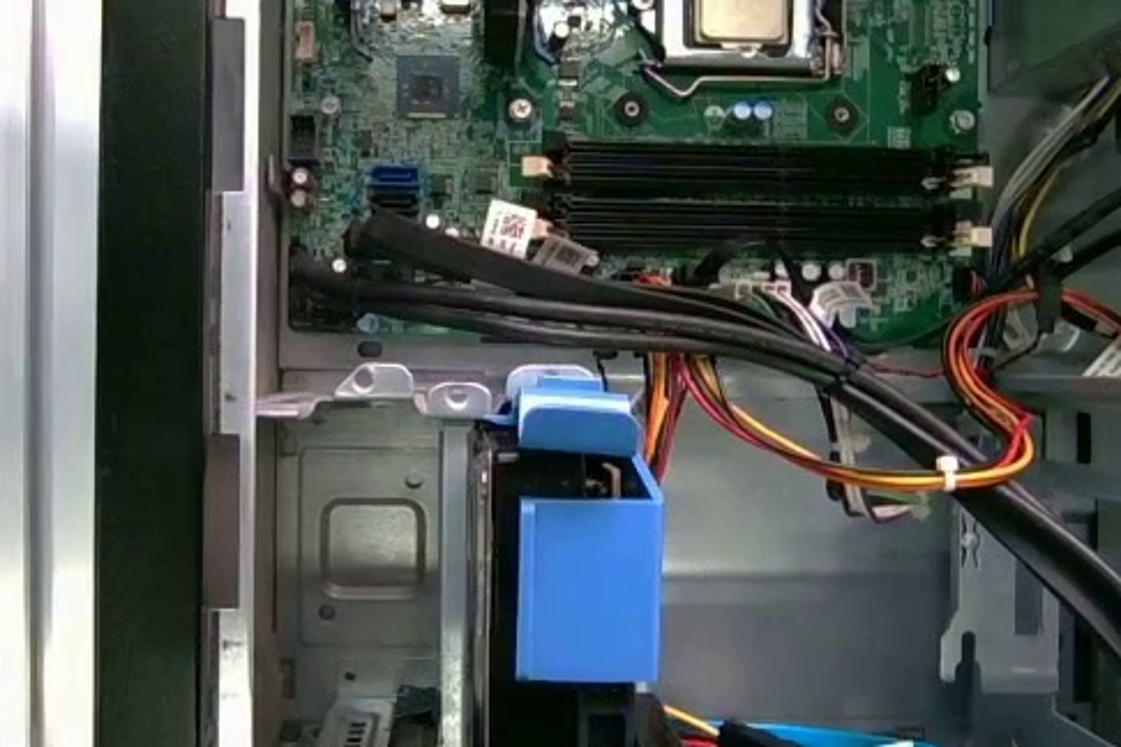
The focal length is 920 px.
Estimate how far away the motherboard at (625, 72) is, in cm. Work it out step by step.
Actual span ≈ 24.5 cm
Endpoints: (291, 72), (979, 72)
Span in pixels = 979 - 291 = 688 px
Depth = focal length * actual span / span in pixels = 920 * 24.5 / 688 = 32.8 cm
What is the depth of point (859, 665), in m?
0.339
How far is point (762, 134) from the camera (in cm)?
32.1
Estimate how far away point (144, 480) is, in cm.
15.9
